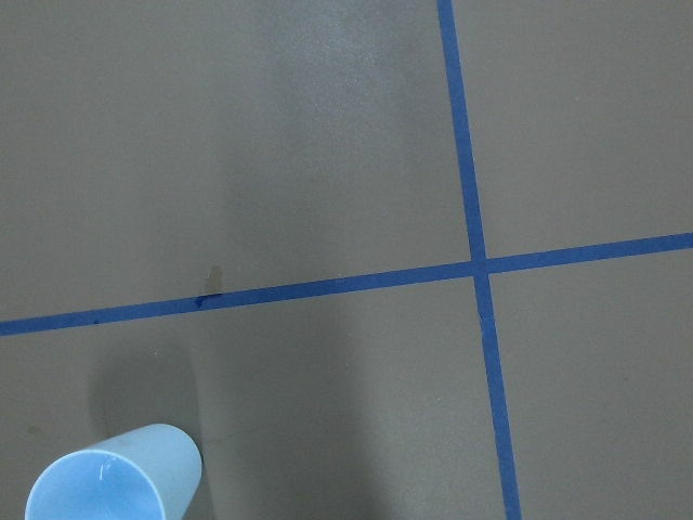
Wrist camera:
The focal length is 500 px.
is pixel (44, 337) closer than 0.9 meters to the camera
Yes.
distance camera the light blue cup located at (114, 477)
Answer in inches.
12.8 inches.
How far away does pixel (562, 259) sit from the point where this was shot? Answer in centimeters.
32.6 centimeters, roughly.
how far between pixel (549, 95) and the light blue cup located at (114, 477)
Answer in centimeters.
Somewhere around 37.9 centimeters.
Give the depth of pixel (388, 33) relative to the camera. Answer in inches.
Roughly 13.3 inches.
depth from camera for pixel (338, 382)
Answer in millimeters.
Maybe 333 millimeters.
